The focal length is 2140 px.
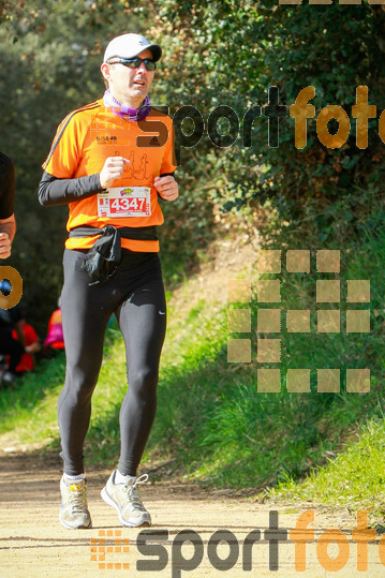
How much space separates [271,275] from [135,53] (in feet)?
32.8

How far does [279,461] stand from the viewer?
15.2 metres

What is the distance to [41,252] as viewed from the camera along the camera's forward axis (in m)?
48.1

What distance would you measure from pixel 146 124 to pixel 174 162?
0.48 metres

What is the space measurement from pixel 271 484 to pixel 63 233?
33610mm

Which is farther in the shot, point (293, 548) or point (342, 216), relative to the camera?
point (342, 216)

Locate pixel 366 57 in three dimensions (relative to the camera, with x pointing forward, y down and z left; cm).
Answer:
(1952, -211, -158)

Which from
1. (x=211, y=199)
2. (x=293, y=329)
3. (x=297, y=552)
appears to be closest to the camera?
(x=297, y=552)

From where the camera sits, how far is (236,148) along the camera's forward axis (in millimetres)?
21670

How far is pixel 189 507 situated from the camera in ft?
45.5

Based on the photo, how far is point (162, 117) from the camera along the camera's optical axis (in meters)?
11.4

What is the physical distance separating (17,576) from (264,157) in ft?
38.0

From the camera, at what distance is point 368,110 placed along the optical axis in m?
19.0

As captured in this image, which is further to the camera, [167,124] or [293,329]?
[293,329]

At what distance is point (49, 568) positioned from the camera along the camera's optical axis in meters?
9.14

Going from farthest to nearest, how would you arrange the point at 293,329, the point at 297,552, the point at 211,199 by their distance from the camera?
the point at 211,199, the point at 293,329, the point at 297,552

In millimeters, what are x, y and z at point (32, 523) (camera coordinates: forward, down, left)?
(12187, 1337, 910)

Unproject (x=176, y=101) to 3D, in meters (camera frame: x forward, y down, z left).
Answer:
(26.12, -2.29, 0.20)

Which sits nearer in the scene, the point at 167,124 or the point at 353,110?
the point at 167,124

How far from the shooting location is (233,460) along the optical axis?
54.2 feet

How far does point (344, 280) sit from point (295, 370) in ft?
4.91

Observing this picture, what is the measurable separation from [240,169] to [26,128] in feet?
81.2

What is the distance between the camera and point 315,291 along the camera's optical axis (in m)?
18.6
